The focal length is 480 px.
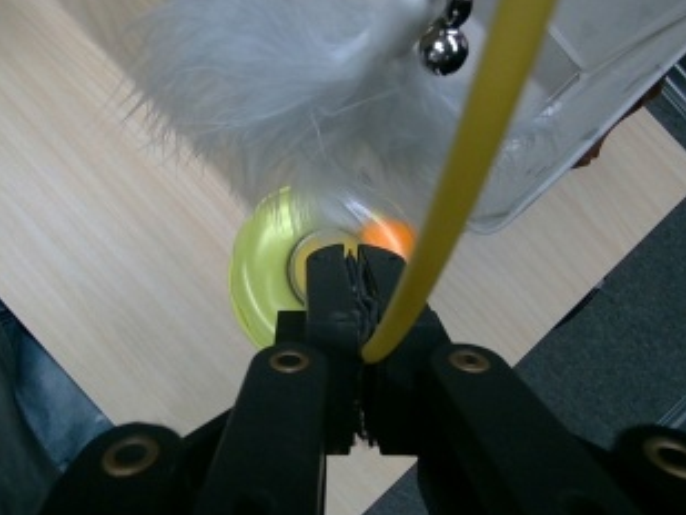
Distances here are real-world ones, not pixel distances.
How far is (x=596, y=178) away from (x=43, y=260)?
1.800 feet

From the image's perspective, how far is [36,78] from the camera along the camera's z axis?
0.45 m

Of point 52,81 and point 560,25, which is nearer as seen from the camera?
point 52,81

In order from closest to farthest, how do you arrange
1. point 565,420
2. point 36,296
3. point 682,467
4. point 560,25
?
point 682,467
point 36,296
point 560,25
point 565,420

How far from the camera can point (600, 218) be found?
50.0 centimetres

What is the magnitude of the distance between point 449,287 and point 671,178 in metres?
0.26

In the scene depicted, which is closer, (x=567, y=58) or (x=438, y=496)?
(x=438, y=496)

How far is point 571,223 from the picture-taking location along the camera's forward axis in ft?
1.63

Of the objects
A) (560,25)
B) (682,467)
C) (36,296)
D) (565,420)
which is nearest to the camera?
(682,467)

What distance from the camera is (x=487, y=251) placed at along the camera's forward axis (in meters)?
0.48

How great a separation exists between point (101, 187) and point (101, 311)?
11.9cm

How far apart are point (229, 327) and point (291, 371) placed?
0.40m

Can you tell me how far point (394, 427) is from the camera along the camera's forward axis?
81 mm

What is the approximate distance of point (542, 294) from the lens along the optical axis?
489 millimetres

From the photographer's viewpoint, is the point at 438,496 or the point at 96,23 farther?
the point at 96,23

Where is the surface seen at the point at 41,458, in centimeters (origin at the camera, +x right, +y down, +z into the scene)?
(-29.9, 20.0, 45.6)

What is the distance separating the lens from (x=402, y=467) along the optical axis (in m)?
0.47

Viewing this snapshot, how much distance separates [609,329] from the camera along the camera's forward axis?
117.5cm

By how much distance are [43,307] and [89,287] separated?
0.155ft

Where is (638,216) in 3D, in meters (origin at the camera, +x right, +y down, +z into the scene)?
(0.296, -0.041, 0.506)

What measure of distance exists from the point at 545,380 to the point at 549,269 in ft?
2.51

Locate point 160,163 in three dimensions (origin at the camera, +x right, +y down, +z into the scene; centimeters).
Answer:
(-17.6, -9.1, 45.4)

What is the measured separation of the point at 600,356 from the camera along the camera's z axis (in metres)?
1.17
